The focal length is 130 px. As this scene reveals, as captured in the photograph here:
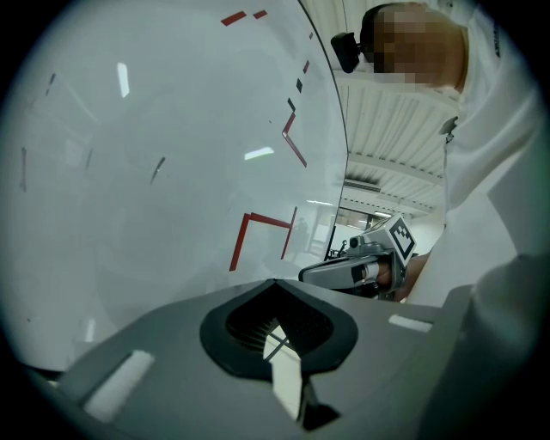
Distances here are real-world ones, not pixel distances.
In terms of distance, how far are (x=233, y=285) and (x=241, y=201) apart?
0.401ft

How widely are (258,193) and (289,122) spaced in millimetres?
144

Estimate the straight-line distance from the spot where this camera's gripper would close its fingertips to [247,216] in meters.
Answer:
0.09

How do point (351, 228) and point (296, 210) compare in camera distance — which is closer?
point (296, 210)

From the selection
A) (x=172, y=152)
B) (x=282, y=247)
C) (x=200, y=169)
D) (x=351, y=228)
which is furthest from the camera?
(x=351, y=228)

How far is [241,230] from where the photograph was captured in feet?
0.54

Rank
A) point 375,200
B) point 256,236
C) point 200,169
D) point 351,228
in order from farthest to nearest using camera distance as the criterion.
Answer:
point 351,228, point 375,200, point 256,236, point 200,169

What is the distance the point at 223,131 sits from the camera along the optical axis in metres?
0.11

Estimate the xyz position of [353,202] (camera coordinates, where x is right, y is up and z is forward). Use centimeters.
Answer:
(269.3, 52.8, 409.5)

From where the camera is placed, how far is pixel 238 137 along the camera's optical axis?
12.8cm

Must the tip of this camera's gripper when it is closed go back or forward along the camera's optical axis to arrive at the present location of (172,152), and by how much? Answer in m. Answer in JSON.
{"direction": "back", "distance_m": 0.029}

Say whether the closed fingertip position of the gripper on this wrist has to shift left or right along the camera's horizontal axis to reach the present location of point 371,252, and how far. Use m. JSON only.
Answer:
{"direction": "right", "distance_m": 0.131}

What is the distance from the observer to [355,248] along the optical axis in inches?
7.74

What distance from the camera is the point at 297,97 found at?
0.20m

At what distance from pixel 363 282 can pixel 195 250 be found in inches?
7.86

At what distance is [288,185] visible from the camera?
0.24 m

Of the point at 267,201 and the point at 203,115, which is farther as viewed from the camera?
the point at 267,201

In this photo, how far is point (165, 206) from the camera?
8.7cm

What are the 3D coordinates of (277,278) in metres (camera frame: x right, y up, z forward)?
(0.002, -0.141, 0.286)

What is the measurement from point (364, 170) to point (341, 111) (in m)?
2.65

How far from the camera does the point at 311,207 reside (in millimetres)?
371

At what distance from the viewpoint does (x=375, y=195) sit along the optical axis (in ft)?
10.13

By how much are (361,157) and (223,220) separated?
290.1 cm

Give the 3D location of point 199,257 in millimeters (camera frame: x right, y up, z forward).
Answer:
(-81, -42, 122)

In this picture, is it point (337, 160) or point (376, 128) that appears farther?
point (376, 128)

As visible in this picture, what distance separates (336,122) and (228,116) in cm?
56.2

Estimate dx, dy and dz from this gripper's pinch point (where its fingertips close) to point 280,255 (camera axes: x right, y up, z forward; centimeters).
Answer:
(0.2, -3.0, 16.5)
